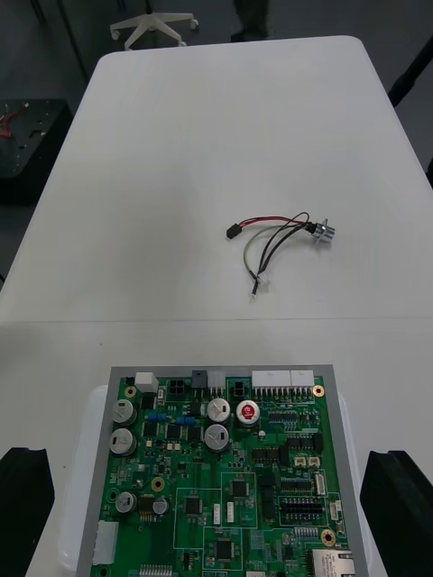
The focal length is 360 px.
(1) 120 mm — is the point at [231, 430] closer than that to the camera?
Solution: No
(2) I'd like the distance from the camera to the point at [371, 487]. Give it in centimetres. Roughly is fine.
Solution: Approx. 10 cm
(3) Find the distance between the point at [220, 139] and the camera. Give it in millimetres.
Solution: Approx. 733 mm
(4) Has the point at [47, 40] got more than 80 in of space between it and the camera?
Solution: Yes
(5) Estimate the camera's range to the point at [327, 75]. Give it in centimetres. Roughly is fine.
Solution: Approx. 85 cm
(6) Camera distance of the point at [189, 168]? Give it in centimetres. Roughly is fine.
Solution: Approx. 69 cm
